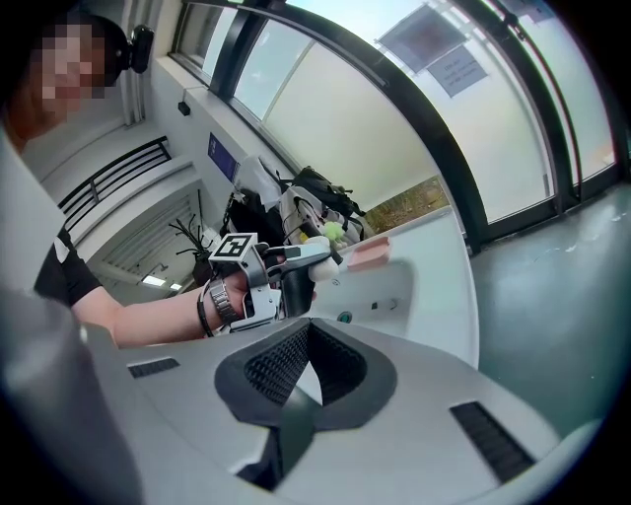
How far do you reckon point (x=430, y=314) is from point (x=404, y=154)?
A: 56 cm B: 183 cm C: 101 cm
C
Tell me the distance from the camera to point (x=428, y=141).
A: 274 cm B: 60 cm C: 128 cm D: 587 cm
B
Tell me if point (x=334, y=148) is nearer to the camera than 130 cm.
A: Yes B: No
A
Estimate the extra distance from the camera to point (x=275, y=230) compared with point (x=430, y=314).
A: 582 cm B: 175 cm C: 319 cm D: 96 cm
D
Report the depth value at point (x=302, y=136).
A: 196 cm B: 104 cm C: 371 cm D: 55 cm
B
Say how much deeper point (x=404, y=154) sits than point (x=279, y=376).
A: 69 cm B: 32 cm
A
